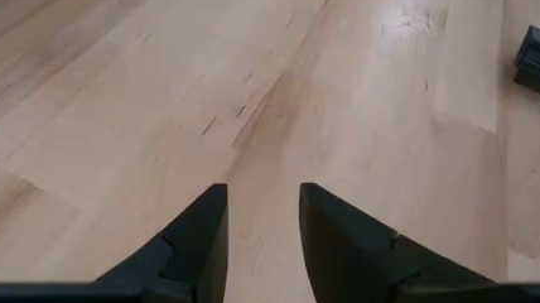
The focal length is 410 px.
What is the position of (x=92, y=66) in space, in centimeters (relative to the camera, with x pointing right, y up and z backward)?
(-10.5, 5.0, -23.0)

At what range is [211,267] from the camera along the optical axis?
0.238 ft

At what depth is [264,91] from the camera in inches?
9.71

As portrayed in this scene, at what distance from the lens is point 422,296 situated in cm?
5.4

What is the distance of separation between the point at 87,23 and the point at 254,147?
0.463 ft

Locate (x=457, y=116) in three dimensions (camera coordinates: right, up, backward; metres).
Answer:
(0.117, 0.022, -0.268)

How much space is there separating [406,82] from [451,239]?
11.2 centimetres

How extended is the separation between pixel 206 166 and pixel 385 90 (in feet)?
0.43

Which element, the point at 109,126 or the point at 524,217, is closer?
the point at 109,126

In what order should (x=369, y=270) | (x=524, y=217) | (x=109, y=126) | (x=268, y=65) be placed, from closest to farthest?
(x=369, y=270), (x=109, y=126), (x=524, y=217), (x=268, y=65)

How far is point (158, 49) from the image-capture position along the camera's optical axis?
0.25 m

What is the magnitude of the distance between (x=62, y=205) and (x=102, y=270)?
0.122 ft

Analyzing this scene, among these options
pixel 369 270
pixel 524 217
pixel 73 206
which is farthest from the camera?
pixel 524 217

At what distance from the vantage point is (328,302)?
0.09m

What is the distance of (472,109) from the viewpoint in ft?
0.90

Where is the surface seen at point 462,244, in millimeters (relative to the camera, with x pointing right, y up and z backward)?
(93, -45, -210)

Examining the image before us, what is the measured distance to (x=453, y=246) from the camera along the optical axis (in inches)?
8.19

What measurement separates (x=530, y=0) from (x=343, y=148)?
287 millimetres

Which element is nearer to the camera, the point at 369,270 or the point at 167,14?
the point at 369,270

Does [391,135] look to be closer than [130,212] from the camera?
No

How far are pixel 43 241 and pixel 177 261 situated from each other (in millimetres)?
130

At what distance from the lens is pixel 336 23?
1.002 ft

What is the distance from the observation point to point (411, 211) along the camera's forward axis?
8.48 inches
